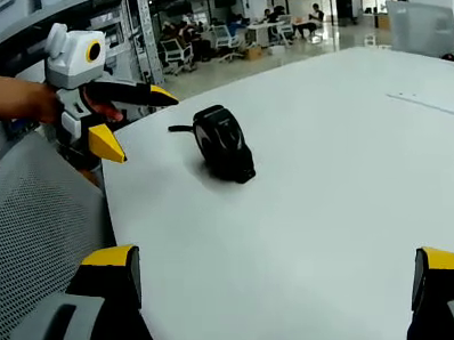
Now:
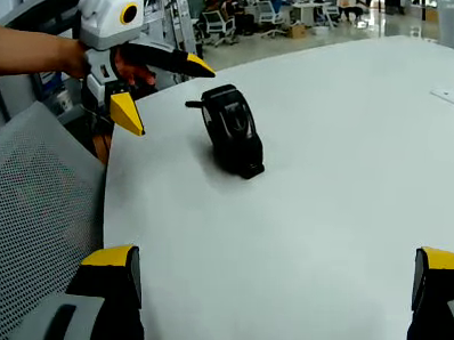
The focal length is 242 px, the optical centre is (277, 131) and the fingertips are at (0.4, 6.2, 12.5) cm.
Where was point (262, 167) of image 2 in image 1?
[254, 172]
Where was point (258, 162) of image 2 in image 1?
[250, 168]
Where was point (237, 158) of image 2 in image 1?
[233, 165]
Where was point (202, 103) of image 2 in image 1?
[192, 124]
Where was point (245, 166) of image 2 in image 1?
[240, 171]
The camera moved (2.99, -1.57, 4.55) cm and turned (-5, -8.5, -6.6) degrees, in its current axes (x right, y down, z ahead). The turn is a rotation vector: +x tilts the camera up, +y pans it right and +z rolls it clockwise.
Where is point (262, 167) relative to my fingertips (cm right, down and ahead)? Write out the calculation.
Match in image 1: (254, 172)
Lens distortion: small
With the camera's turn undone = (254, 172) rotated by (5, 8.5, 6.6) degrees = (287, 150)
Parallax in x = 287 − 262 = 25 px
Pixels from centre = 287 − 277 = 10 px
Depth = (focal length × move right − pixels from centre × move ahead) ÷ parallax = (242 × 2.99 − 10 × 4.55) ÷ 25 = (723.58 − 45.5) ÷ 25 = 678.08 ÷ 25 = 27.1 cm
Right of the camera = (x − centre x) × depth ÷ focal length = (262 − 277) × 27.1 ÷ 242 = -1.7 cm
Down from the camera = (y − centre y) × depth ÷ focal length = (167 − 131) × 27.1 ÷ 242 = 4.0 cm
Offset = (right, down, depth) − fingertips = (-1.7, 4.0, 27.1) − (0.4, 6.2, 12.5) = (-2.1, -2.2, 14.6) cm
Between the fingers? no
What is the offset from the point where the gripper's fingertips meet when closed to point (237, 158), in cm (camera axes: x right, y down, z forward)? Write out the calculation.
Match in image 1: (233, 165)
Lens distortion: small
With the camera's turn undone = (233, 165) rotated by (5, 8.5, 6.6) degrees = (267, 140)
Parallax in x = 267 − 237 = 30 px
Pixels from centre = 267 − 277 = -10 px
Depth = (focal length × move right − pixels from centre × move ahead) ÷ parallax = (242 × 2.99 − (-10) × 4.55) ÷ 30 = (723.58 − (-45.5)) ÷ 30 = 769.08 ÷ 30 = 25.6 cm
Right of the camera = (x − centre x) × depth ÷ focal length = (237 − 277) × 25.6 ÷ 242 = -4.2 cm
Down from the camera = (y − centre y) × depth ÷ focal length = (158 − 131) × 25.6 ÷ 242 = 2.9 cm
Offset = (right, down, depth) − fingertips = (-4.2, 2.9, 25.6) − (0.4, 6.2, 12.5) = (-4.6, -3.3, 13.1) cm
Between the fingers? no
